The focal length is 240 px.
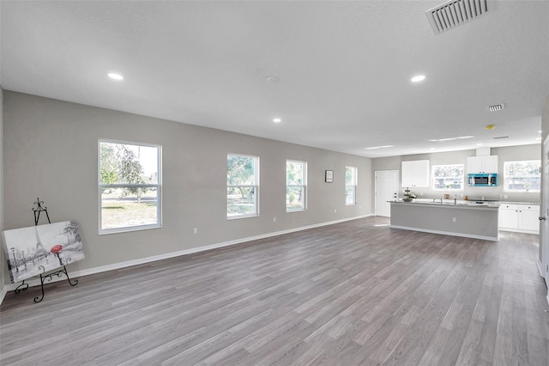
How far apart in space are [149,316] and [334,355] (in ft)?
6.57

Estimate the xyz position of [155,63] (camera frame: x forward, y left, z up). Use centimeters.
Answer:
(251, 125, 126)

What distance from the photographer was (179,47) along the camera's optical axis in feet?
7.27

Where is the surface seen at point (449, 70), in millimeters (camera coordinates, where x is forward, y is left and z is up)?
(2570, -1881, 1215)

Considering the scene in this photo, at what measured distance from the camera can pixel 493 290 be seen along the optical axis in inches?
130

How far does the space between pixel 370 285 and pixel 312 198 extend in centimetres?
463

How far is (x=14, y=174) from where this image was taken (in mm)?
3326

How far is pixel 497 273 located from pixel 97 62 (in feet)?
20.8

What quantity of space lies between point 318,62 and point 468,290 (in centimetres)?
362

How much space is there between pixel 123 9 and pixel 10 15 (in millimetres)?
888

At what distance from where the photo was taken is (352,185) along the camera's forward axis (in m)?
10.1

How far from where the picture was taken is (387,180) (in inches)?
416

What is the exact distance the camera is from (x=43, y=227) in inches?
134

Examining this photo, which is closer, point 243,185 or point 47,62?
point 47,62

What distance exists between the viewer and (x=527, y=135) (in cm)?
586

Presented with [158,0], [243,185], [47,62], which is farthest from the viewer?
[243,185]

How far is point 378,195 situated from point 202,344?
10292 mm

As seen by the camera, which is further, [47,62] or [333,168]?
[333,168]

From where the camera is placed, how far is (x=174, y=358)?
201 centimetres

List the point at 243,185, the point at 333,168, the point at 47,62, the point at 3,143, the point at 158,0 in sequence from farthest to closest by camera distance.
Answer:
the point at 333,168
the point at 243,185
the point at 3,143
the point at 47,62
the point at 158,0

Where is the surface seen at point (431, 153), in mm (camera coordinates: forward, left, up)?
(9188, -6062, 1140)

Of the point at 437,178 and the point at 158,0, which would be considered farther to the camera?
the point at 437,178

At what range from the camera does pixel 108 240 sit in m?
4.05
